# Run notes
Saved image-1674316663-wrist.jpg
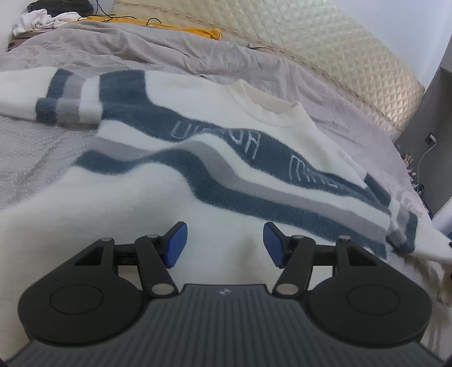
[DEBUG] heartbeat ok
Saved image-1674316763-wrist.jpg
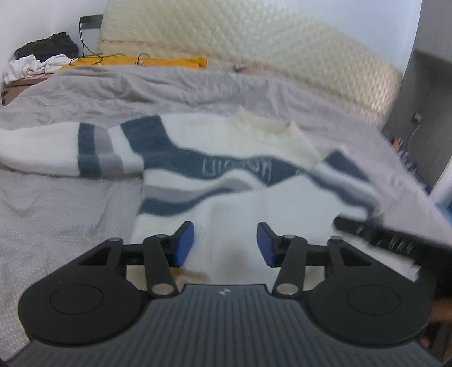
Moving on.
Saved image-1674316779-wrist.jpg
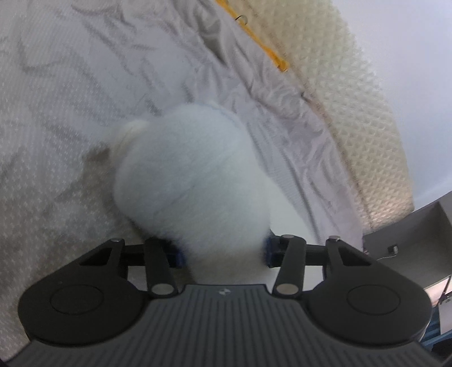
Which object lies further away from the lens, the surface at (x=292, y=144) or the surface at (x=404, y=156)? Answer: surface at (x=404, y=156)
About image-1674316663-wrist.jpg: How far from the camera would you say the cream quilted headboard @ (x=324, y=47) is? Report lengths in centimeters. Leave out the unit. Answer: 76.7
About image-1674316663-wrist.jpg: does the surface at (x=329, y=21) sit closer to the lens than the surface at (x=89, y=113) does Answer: No.
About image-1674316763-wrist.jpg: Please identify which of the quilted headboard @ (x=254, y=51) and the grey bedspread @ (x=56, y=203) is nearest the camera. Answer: grey bedspread
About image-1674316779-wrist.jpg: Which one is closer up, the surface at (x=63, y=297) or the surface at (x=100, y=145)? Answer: surface at (x=63, y=297)
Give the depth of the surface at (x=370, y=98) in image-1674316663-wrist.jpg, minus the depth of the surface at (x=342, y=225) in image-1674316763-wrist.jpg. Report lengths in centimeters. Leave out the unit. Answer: 67.8
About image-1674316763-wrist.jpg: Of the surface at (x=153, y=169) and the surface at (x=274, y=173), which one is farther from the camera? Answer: surface at (x=274, y=173)
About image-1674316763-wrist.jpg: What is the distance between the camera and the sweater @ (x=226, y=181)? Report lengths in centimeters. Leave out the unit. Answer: 28.9
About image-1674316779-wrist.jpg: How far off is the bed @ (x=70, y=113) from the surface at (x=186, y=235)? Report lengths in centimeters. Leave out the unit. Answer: 15.1
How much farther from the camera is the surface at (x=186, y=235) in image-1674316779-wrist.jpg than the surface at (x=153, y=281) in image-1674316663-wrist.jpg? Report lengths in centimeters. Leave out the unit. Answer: 4.2
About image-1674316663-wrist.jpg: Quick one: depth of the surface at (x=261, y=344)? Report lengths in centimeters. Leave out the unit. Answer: 3.8
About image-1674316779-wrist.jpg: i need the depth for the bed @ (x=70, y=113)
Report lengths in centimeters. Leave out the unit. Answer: 14.4
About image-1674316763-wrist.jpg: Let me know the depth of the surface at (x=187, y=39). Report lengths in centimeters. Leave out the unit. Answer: 82.2
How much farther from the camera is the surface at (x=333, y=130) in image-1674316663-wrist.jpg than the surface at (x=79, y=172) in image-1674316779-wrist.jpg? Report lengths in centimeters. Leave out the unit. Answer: 49.4
